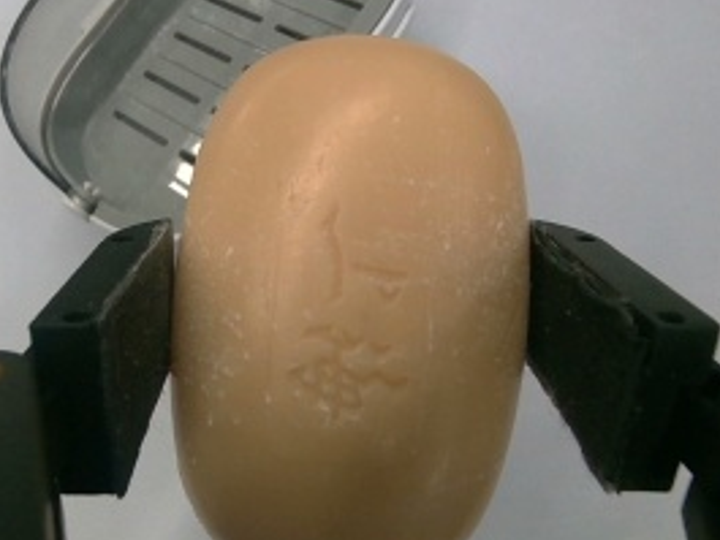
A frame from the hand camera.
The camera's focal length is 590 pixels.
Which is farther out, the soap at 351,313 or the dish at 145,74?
the dish
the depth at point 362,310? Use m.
0.079 metres
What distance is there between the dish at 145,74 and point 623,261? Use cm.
15.7 centimetres
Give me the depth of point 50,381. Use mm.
68 millimetres
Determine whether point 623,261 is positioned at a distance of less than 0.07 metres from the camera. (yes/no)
no
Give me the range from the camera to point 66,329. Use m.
0.067 metres
